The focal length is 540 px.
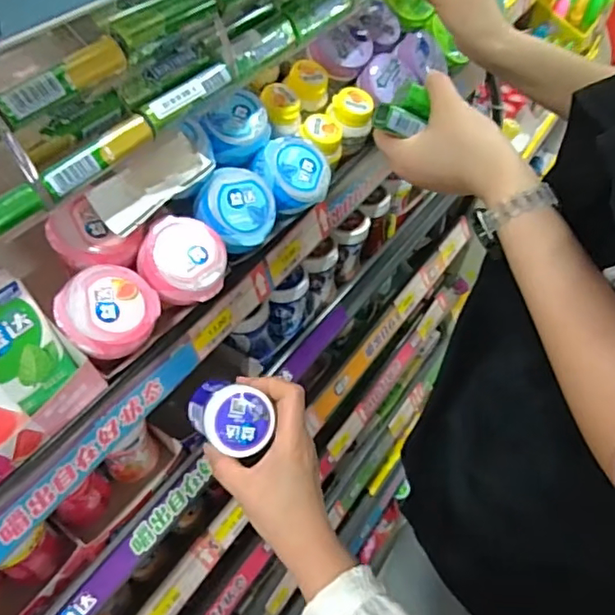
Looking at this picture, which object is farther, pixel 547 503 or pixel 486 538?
pixel 486 538

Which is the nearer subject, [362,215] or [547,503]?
[547,503]

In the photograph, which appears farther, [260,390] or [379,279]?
[379,279]

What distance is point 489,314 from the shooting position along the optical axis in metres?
0.455

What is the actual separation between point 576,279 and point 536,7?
3.298 ft

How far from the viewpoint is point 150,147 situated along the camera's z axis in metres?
0.379

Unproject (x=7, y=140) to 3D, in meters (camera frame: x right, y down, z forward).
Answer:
(-0.166, -0.093, 0.301)

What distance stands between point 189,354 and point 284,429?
0.100 meters

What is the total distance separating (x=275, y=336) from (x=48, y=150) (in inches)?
13.01

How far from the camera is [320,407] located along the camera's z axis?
702 mm

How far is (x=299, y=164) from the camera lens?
46.6cm

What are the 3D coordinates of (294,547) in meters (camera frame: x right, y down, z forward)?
(-0.009, 0.173, 0.393)

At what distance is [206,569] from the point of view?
0.590 metres

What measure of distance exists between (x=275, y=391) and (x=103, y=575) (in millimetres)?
211

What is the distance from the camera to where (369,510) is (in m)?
1.087

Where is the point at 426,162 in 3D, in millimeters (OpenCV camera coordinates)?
(92, -112, 418)

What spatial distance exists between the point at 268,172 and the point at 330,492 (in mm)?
659

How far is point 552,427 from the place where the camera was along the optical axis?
39.5 cm

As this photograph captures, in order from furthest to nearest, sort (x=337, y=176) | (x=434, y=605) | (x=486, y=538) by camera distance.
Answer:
(x=434, y=605) > (x=337, y=176) > (x=486, y=538)

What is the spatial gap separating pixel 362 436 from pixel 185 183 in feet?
2.338

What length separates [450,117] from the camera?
0.409 meters

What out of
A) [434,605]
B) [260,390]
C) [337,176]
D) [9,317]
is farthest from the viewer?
[434,605]

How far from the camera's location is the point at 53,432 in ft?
1.187
